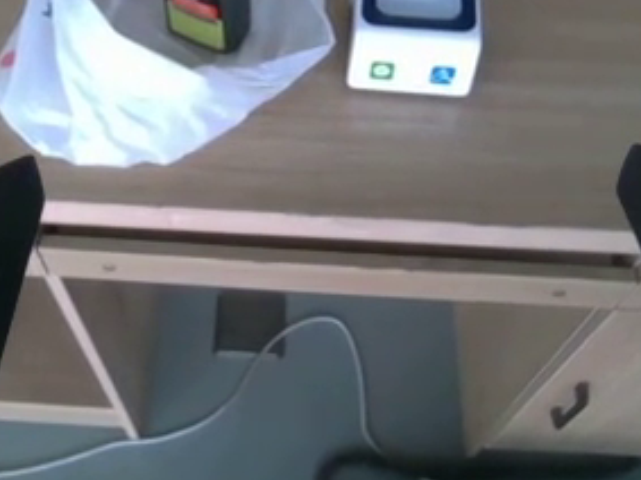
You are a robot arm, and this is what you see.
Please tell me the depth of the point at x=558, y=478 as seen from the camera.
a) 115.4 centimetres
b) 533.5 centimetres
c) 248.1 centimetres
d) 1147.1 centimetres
a
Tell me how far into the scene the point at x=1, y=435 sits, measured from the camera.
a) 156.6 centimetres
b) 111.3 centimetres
b
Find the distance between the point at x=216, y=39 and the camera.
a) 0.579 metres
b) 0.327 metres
a
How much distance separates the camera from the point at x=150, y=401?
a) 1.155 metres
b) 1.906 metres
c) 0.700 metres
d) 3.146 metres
a
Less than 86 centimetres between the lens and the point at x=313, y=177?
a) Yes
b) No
a
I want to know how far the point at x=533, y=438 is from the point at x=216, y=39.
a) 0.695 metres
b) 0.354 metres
a
